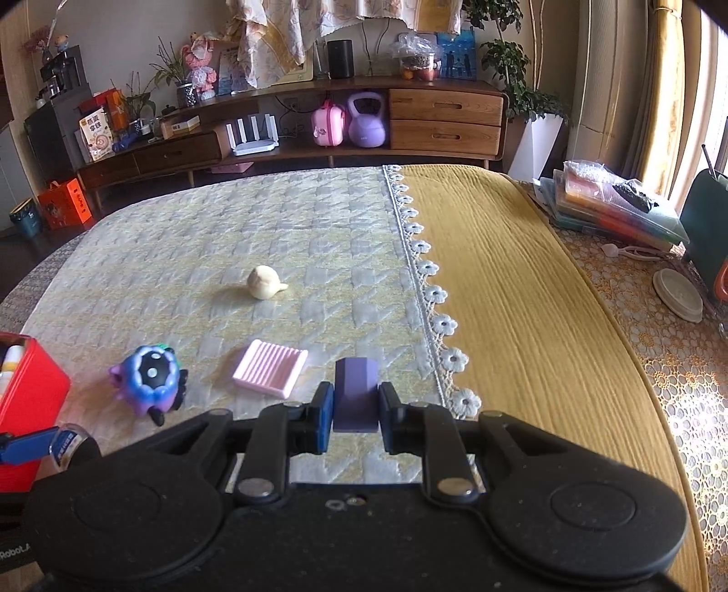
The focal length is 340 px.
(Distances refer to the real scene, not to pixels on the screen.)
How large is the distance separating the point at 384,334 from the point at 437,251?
121mm

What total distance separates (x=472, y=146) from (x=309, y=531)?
62.98 inches

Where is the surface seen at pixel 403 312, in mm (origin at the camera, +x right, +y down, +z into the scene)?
(38, 1, 276)

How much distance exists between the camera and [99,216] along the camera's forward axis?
163.2 centimetres

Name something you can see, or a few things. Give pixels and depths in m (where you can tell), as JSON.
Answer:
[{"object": "pink ridged tray", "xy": [271, 367], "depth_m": 0.236}, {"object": "cream figurine", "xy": [264, 283], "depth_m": 0.280}, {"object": "yellow cloth", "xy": [523, 296], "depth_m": 0.280}, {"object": "purple block", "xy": [355, 396], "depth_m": 0.130}, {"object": "red tin", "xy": [27, 387]}, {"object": "purple-and-blue toy", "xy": [150, 378], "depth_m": 0.192}]

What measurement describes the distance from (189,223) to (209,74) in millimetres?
1639

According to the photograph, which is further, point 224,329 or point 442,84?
point 442,84

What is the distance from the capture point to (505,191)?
0.417m

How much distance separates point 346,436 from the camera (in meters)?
0.203

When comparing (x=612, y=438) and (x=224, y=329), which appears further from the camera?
(x=224, y=329)

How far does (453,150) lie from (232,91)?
1208 millimetres

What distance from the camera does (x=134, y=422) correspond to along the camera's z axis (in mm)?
210

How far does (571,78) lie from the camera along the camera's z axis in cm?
109.8

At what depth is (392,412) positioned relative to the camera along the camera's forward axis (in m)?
0.099

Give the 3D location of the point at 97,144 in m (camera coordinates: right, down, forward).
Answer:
(-1.647, -1.053, 1.474)

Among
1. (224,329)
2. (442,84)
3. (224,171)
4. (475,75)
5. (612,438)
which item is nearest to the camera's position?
(612,438)

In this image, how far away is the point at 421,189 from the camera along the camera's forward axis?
0.430 meters

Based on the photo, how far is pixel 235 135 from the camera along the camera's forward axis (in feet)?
5.017
